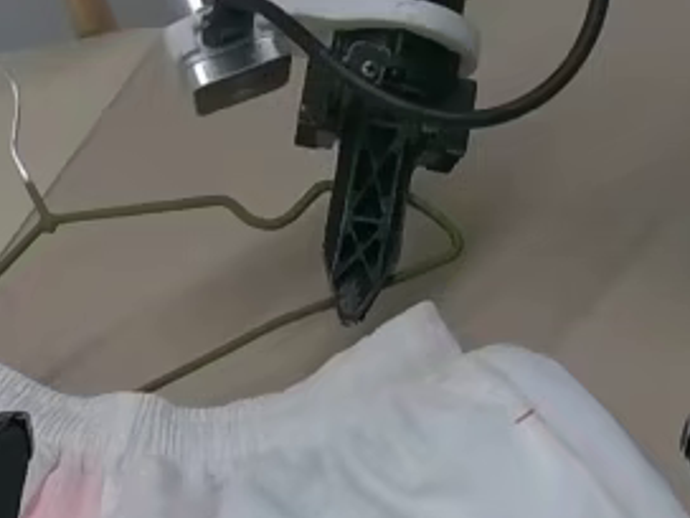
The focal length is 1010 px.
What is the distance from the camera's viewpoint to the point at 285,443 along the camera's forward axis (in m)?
0.358

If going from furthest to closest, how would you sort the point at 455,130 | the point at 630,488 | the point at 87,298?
1. the point at 87,298
2. the point at 455,130
3. the point at 630,488

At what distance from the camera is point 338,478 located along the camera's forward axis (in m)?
0.339

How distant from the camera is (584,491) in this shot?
1.025ft

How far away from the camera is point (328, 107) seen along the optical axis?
396mm

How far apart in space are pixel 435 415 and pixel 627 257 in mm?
126

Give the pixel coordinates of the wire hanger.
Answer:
(191,217)

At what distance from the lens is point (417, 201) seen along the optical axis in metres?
0.497

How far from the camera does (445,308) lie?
42.5 centimetres

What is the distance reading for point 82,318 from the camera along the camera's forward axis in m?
0.476

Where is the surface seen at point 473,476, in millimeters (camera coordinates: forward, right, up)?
(328, 42, -72)

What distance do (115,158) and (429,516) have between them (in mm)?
385

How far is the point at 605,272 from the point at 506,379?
0.307 feet

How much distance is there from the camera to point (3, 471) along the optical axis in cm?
9.1

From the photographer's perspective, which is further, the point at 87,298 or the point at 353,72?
the point at 87,298

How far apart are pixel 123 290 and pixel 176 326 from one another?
0.161 ft

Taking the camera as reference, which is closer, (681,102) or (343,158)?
(343,158)

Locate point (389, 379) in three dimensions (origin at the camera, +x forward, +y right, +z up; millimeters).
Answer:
(384, 16, -47)
